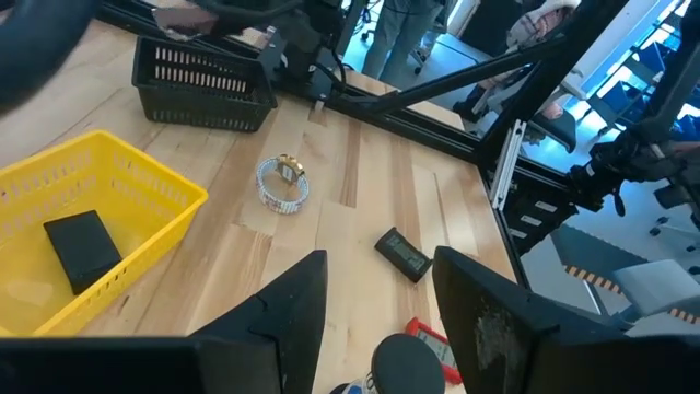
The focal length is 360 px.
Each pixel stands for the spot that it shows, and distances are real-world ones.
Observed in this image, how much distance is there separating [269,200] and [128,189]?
131 millimetres

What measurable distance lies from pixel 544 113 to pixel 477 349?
2369mm

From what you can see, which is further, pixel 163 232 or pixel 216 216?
pixel 216 216

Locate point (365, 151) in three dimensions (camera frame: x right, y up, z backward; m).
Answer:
(0.020, 0.074, -0.542)

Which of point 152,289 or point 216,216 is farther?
point 216,216

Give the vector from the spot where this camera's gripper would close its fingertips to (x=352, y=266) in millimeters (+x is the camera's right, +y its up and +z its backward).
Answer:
(-10, -52, -269)

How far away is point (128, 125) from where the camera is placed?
39.3 cm

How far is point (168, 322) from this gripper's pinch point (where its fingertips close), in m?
0.233

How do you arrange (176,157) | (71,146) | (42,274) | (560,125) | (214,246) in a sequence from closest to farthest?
(42,274) < (71,146) < (214,246) < (176,157) < (560,125)

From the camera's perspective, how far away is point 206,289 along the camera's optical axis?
30.0 cm

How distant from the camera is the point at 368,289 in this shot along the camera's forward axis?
36.5 cm

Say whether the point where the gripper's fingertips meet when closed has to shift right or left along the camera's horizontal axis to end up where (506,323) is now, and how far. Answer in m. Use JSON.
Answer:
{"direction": "right", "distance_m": 0.019}

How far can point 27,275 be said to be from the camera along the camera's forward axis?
0.827 ft

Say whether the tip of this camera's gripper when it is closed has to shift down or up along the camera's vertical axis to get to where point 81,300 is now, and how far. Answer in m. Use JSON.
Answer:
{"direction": "down", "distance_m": 0.041}

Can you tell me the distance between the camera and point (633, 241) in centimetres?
259.1

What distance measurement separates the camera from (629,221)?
2.819 m

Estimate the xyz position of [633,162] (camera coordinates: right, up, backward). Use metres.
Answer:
(0.490, 0.066, -0.609)

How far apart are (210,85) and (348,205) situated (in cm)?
25.7

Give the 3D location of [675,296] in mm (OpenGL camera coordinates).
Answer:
(619, -183, -672)

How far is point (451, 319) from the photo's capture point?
0.301 ft

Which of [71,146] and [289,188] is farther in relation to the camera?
[289,188]

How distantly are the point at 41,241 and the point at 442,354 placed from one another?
35.0 cm

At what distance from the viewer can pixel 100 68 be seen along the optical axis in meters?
0.439

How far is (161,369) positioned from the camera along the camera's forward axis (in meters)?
0.035

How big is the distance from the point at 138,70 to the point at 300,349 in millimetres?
421

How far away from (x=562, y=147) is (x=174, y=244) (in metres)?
2.435

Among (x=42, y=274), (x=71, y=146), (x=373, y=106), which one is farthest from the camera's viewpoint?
(x=373, y=106)
